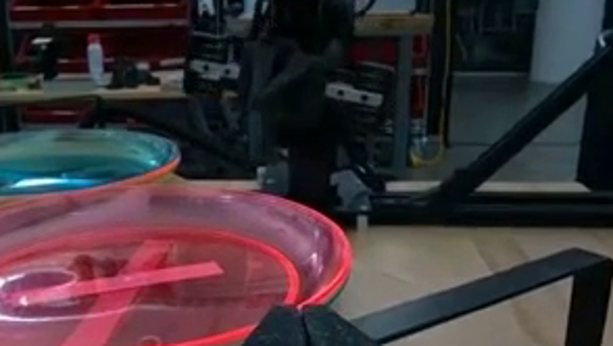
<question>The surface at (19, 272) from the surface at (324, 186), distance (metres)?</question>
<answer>0.520m</answer>
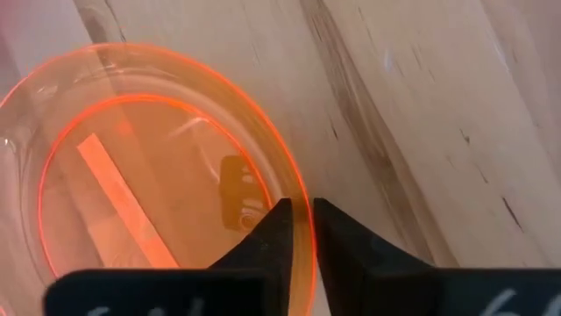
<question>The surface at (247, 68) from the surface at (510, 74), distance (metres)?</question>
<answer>0.093m</answer>
